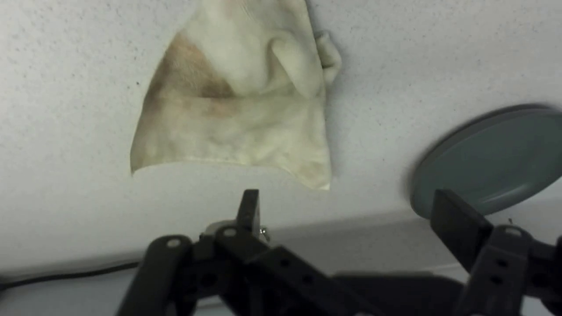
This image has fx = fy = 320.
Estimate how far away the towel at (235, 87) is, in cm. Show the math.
True span: about 19.0 cm
Opposite edges: (151, 80), (325, 95)
Apparent span = sqrt((325 - 151)^2 + (95 - 80)^2) = 175 px
Depth = focal length * true span / apparent span = 320 * 19.0 / 175 = 34.7 cm
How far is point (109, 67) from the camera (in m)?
0.319
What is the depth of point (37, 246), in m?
0.547
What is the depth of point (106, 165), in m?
0.422
